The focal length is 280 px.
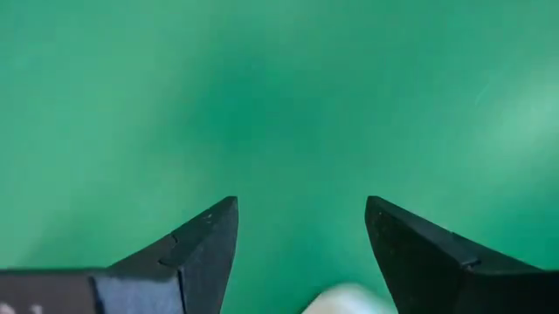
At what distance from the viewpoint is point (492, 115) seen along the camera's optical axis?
19.9cm

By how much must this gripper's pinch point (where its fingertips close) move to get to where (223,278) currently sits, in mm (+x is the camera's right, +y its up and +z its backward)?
(-28, -16, 26)

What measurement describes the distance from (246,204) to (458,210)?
0.542 feet

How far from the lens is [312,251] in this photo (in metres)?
0.21

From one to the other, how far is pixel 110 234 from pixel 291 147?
12.4cm

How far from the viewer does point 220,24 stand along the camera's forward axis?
151mm

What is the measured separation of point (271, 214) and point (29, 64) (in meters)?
0.15

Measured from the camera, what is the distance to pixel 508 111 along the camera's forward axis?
0.659 ft

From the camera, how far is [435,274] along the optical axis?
2.72 inches

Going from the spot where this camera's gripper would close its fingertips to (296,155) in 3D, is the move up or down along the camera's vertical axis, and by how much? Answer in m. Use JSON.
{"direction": "up", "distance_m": 0.022}

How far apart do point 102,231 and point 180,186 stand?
0.06 meters

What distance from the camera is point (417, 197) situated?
20.9cm

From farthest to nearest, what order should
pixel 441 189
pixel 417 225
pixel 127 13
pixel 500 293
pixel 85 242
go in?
pixel 441 189
pixel 85 242
pixel 127 13
pixel 417 225
pixel 500 293

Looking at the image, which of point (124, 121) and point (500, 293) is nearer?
point (500, 293)

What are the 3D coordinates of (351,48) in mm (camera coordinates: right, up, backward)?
(42, 66, -168)

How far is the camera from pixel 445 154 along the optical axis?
0.664 ft

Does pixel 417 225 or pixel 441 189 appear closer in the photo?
pixel 417 225

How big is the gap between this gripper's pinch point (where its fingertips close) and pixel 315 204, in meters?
0.09

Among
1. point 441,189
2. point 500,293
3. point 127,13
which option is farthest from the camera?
point 441,189

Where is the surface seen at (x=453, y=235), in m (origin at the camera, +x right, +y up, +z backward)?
(0.044, -0.019, -0.071)

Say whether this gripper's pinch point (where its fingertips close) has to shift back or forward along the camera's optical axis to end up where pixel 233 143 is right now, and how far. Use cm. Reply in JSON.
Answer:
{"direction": "forward", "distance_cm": 6.2}

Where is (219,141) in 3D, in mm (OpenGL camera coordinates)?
(-37, 11, -170)

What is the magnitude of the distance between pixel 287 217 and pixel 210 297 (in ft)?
0.40

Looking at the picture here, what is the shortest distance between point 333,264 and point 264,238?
0.195ft

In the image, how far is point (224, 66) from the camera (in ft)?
0.52

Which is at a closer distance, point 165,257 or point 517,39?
point 165,257

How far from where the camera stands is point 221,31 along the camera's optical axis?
152mm
